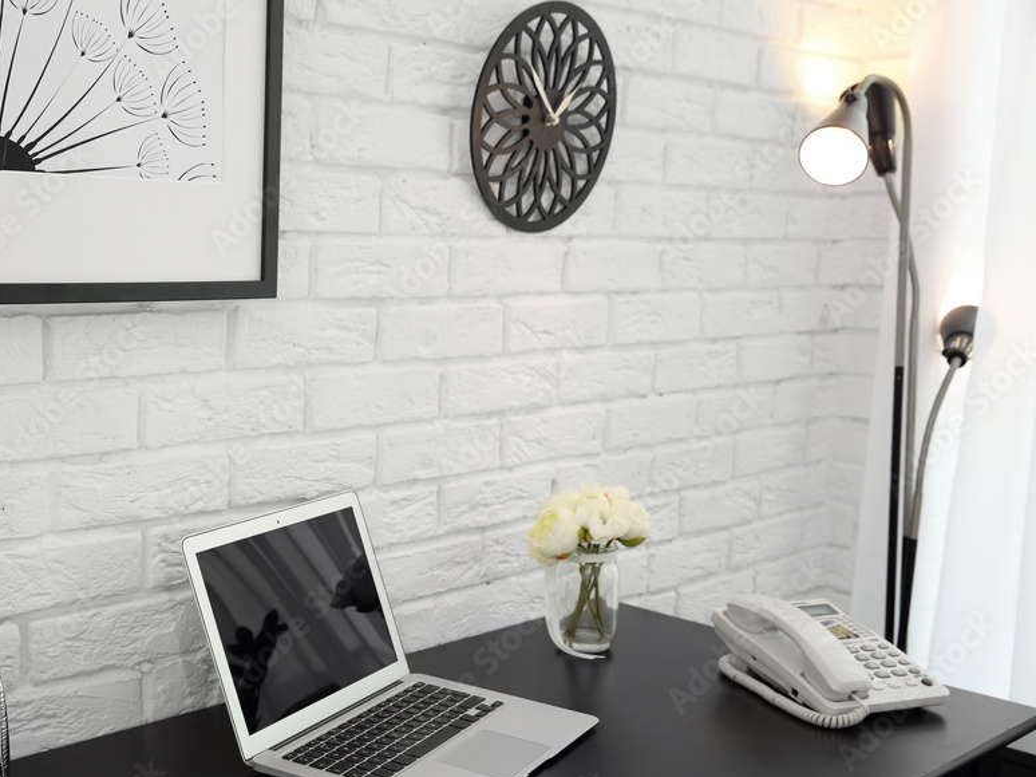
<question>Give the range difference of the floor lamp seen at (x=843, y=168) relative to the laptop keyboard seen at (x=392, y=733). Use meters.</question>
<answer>0.46</answer>
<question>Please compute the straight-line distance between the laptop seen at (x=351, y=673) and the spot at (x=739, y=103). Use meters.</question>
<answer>0.95</answer>
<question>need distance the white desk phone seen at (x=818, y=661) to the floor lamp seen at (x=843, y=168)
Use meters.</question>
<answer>0.66</answer>
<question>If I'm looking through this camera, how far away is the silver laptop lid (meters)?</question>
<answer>1.73</answer>
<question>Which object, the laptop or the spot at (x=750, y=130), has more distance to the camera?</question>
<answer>spot at (x=750, y=130)</answer>
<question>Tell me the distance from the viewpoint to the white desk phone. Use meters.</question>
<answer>1.79</answer>
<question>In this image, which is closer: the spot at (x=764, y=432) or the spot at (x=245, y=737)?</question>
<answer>spot at (x=245, y=737)</answer>
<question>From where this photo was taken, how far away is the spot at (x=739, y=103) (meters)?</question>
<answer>2.31</answer>
